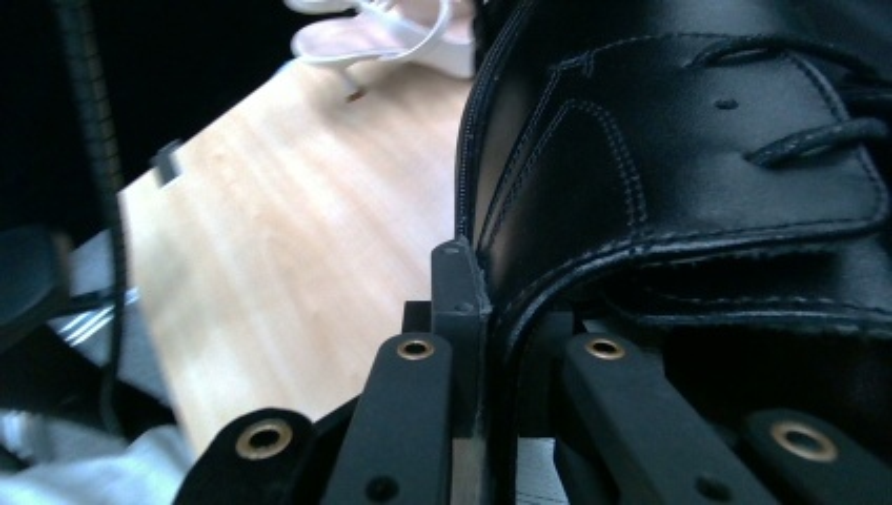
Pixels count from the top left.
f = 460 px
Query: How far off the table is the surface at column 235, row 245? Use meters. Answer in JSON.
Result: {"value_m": 0.000}
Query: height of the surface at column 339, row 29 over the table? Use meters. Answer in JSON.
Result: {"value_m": 0.062}
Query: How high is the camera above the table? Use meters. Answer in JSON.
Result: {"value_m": 0.299}
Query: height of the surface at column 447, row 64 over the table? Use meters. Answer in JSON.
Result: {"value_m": 0.022}
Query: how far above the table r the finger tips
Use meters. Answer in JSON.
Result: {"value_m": 0.195}
